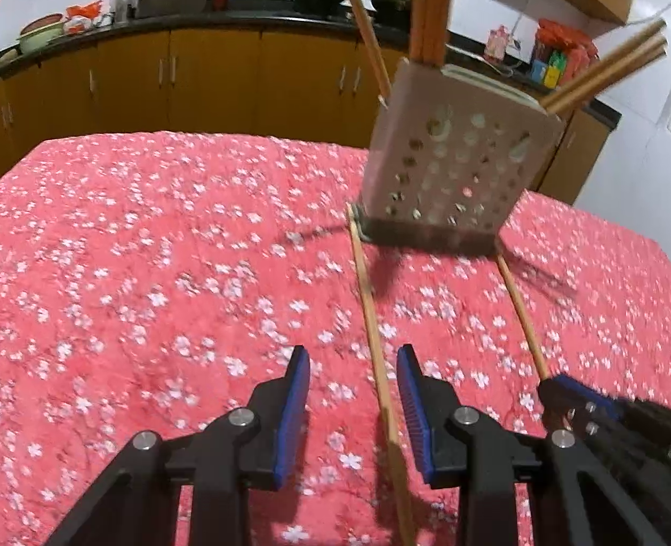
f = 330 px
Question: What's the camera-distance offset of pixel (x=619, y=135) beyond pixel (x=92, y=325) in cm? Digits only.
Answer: 107.3

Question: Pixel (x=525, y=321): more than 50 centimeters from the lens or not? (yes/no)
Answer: no

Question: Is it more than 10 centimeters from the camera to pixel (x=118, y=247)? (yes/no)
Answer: yes

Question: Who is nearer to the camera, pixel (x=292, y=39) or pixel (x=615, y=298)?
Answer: pixel (x=615, y=298)

